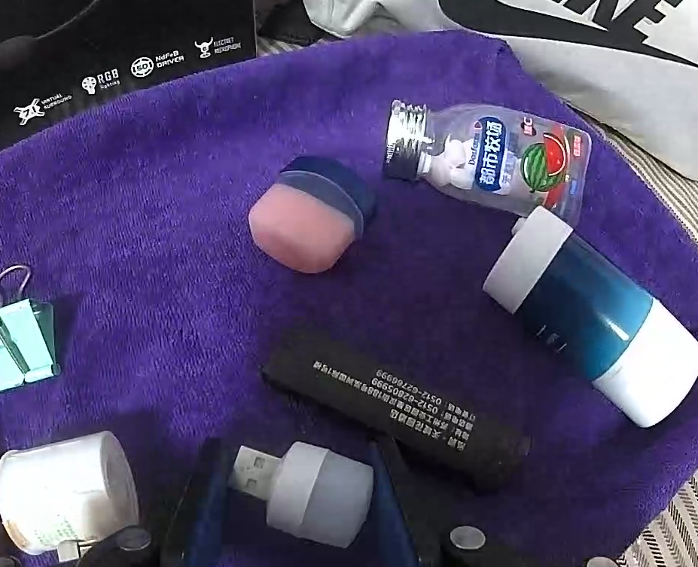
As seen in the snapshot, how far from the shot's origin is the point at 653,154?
230 mm

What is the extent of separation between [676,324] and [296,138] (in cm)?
16.1

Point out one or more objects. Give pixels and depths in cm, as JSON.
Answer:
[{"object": "white USB plug light", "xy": [306, 492], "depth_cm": 9.8}, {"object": "white roll", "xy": [65, 496], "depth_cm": 8.4}, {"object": "black stick", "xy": [397, 413], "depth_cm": 12.0}, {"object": "green binder clip", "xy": [1, 337], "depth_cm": 11.4}, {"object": "purple towel", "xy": [154, 202], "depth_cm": 16.6}]

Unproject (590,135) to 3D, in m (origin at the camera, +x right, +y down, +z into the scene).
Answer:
(0.106, -0.066, 0.175)

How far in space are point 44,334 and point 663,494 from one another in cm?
19.6

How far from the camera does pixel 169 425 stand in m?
0.122

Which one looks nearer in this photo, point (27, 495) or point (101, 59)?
point (27, 495)

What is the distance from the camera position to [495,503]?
119mm

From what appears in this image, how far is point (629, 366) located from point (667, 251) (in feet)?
0.217

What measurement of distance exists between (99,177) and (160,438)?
106 mm

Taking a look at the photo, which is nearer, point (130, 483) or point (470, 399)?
point (130, 483)

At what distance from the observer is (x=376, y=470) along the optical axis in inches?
4.19

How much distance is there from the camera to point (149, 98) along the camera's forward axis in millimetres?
159

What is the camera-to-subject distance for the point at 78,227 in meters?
0.156

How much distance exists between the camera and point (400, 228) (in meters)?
0.171

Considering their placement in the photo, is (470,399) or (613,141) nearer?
(470,399)

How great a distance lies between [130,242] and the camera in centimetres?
15.6

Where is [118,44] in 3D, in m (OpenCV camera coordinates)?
(-0.109, -0.122, 0.187)
